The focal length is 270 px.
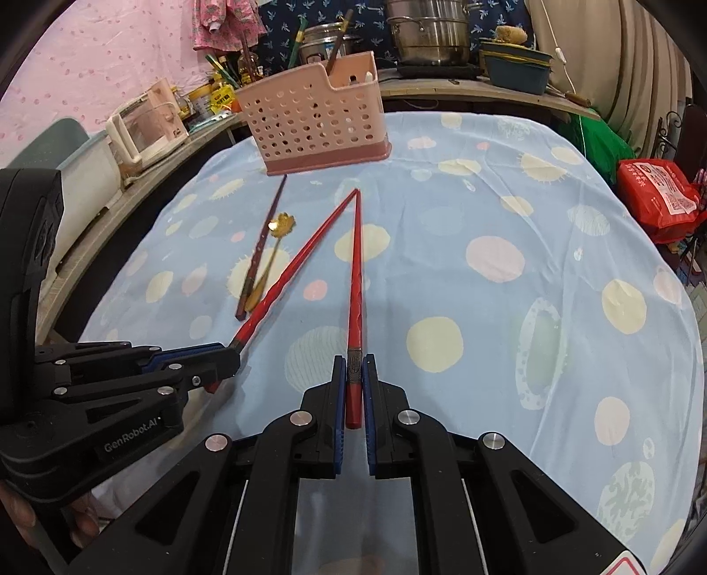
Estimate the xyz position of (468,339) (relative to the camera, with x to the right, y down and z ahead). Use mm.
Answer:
(67, 25, 152)

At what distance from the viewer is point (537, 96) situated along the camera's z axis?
1.549 feet

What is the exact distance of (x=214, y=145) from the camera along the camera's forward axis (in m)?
0.646

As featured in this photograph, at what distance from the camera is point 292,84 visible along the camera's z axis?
0.819 ft

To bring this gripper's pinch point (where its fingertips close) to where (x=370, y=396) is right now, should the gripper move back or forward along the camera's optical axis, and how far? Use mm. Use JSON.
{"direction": "back", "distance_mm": 40}

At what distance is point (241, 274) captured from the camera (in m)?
0.237

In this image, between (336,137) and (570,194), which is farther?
(336,137)

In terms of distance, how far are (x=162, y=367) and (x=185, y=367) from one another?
1.3 centimetres

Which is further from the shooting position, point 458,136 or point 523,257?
point 458,136

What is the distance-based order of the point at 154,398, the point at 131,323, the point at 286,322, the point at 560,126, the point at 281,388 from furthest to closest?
the point at 560,126 → the point at 131,323 → the point at 286,322 → the point at 281,388 → the point at 154,398

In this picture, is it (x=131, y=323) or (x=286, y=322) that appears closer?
(x=286, y=322)

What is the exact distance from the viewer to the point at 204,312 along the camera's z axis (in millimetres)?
217

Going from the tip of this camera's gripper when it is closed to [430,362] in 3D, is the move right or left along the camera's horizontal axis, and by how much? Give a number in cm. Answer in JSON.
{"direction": "right", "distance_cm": 4.2}

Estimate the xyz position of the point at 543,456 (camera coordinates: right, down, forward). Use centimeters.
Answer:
(9.8, 8.2, 9.9)

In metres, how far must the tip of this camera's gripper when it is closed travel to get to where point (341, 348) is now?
0.042

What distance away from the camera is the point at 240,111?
2.386 ft

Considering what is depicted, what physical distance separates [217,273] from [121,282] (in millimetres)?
213

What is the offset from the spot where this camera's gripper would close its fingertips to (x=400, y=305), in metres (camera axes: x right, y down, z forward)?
(0.029, -0.031, 0.050)

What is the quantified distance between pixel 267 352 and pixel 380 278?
9.5 centimetres

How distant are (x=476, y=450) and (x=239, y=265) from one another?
0.804ft

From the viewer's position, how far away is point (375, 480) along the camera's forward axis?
0.114 m

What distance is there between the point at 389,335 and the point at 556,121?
929 mm

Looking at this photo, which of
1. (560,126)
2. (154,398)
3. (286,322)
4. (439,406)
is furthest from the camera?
(560,126)

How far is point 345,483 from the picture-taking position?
0.381ft

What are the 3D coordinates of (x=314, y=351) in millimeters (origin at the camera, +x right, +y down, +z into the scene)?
(-26, 35, 172)

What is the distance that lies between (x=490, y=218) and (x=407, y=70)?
0.776 metres

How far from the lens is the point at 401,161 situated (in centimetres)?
30.9
